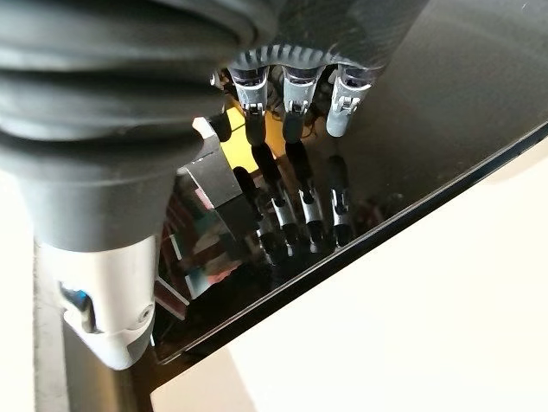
Please compare pixel (457, 106) and pixel (175, 100) and say which is nearer to the camera. Pixel (175, 100)
How far off is pixel (116, 272) from pixel (175, 100)? 4.0 centimeters
How far does pixel (198, 97) lie from the point of view of this shot? 4.8 centimeters
Camera-to-pixel (116, 272) range? 5.9 centimeters
I want to know how far pixel (309, 35) is from pixel (457, 106). 10.0 centimeters
How much farther from the viewer is pixel (445, 43) than pixel (309, 35)? 8.0 centimeters
